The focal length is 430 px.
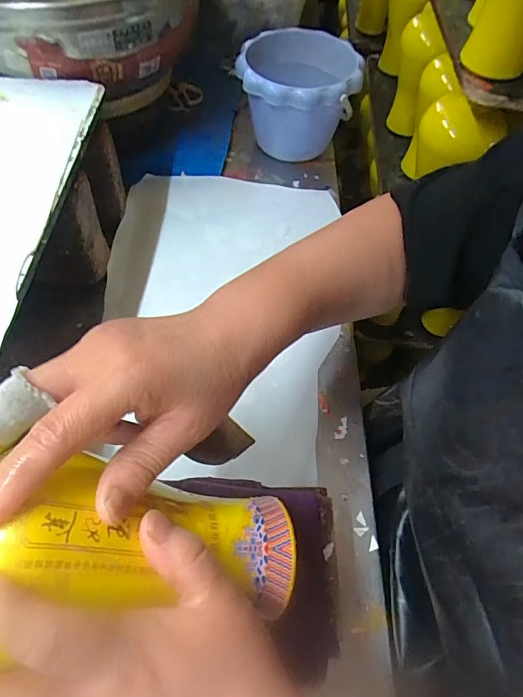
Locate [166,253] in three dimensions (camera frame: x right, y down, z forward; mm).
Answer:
(-112, -111, 507)

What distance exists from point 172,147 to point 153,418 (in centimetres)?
50.2

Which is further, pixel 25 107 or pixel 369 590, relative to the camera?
pixel 25 107

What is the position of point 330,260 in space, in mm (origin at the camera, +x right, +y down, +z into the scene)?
(48, -61, 299)

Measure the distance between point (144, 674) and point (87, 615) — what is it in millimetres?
36

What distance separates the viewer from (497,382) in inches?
9.19

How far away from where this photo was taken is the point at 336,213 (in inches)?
21.73

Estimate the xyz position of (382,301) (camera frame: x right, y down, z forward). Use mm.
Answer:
(97, -38, 346)

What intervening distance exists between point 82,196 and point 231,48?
1.533 feet

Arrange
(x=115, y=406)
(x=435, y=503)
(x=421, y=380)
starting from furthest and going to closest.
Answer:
(x=421, y=380), (x=435, y=503), (x=115, y=406)

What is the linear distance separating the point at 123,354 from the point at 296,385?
0.806 feet

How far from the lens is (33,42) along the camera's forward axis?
1.342 ft

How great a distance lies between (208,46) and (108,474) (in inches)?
29.67

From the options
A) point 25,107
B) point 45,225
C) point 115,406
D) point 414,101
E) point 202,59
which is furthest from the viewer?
point 414,101

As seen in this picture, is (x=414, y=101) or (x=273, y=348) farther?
(x=414, y=101)

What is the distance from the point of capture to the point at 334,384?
428 millimetres

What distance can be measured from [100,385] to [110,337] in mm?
28

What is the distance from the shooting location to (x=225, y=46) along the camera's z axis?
0.700m

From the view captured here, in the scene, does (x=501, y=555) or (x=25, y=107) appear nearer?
(x=501, y=555)

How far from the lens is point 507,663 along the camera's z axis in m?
0.223

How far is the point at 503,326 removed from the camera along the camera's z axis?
22.7cm

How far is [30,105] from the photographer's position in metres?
0.420

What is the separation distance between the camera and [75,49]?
42.5 centimetres
